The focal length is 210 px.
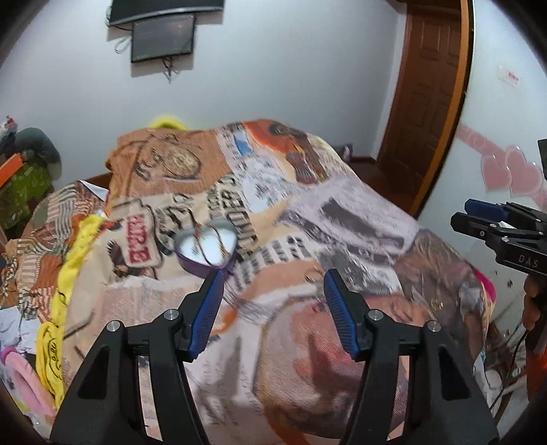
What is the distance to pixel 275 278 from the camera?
9.36 inches

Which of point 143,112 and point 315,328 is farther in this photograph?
point 143,112

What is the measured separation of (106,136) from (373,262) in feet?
5.18

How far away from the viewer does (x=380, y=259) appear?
10.22 inches

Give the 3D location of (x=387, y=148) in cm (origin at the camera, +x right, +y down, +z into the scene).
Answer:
(118.8, -75.4, 188.6)

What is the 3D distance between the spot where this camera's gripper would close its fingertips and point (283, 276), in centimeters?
11.5

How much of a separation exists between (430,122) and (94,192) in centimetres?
237.2

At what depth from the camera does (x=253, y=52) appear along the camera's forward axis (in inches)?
42.06

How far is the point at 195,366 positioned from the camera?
0.17 meters

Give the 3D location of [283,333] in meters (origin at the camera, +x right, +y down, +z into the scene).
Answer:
(0.009, 0.107, 0.179)

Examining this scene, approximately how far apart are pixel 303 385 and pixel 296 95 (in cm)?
168.2

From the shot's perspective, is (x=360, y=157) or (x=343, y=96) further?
(x=360, y=157)

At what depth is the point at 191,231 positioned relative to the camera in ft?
0.99

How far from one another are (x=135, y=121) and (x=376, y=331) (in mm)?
1526

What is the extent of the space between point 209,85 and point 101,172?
981 millimetres

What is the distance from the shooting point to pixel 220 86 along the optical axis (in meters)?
1.15

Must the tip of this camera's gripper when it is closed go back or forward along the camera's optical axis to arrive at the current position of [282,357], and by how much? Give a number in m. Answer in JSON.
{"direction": "forward", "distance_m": 0.026}

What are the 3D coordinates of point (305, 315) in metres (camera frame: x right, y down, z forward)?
(0.032, 0.096, 0.196)

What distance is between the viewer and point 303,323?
0.19m

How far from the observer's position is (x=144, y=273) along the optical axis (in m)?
0.26

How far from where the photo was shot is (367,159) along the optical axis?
214.9 centimetres

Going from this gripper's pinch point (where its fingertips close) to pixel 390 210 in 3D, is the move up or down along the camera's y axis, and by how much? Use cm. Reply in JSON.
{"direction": "up", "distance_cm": 5.6}

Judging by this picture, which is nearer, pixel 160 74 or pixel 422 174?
pixel 160 74

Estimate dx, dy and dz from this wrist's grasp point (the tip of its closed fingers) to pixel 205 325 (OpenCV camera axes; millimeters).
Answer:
(-29, 10, -52)

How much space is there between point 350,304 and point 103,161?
1643 millimetres

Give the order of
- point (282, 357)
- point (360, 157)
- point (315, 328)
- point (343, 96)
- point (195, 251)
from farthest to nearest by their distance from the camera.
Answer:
point (360, 157) > point (343, 96) > point (195, 251) > point (315, 328) > point (282, 357)

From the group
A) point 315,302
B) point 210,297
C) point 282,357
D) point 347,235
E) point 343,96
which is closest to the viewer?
point 210,297
